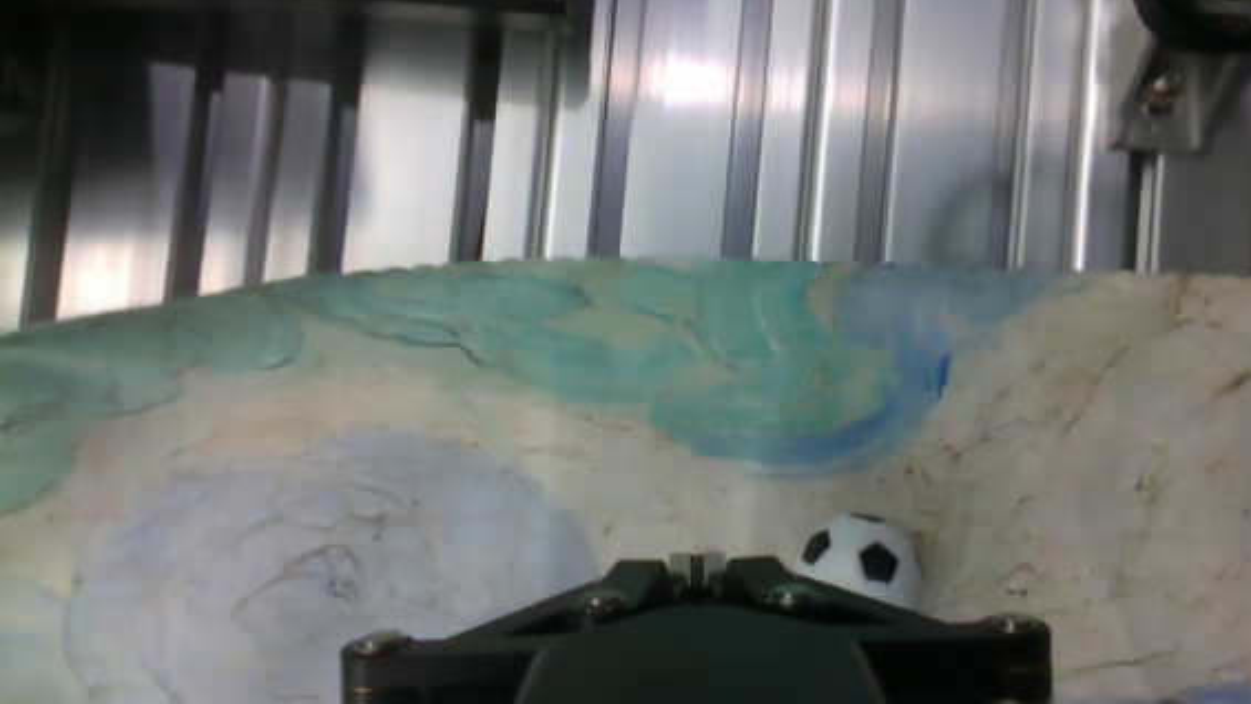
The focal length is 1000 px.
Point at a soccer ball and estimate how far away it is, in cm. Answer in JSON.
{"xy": [857, 558], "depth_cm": 25.9}
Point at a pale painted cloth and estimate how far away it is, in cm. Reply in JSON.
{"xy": [322, 459], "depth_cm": 28.3}
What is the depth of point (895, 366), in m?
0.292
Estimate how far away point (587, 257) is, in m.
0.290
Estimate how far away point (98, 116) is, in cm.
28.8
